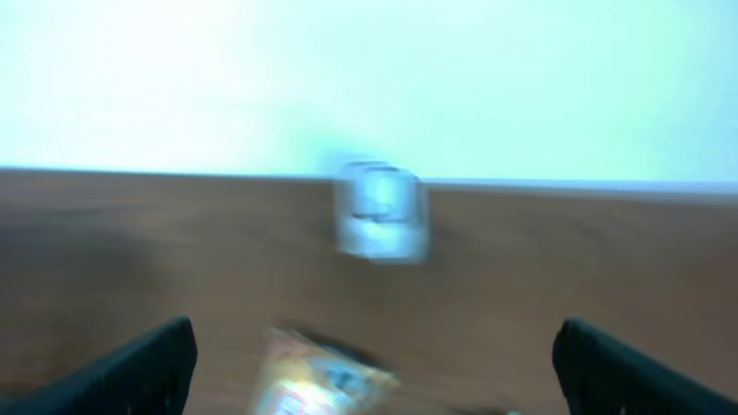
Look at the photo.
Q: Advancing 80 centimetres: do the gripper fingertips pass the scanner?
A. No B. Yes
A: B
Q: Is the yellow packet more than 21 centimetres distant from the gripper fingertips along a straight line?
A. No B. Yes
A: B
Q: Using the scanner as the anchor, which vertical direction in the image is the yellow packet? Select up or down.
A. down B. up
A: A
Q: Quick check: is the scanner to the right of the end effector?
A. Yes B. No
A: A
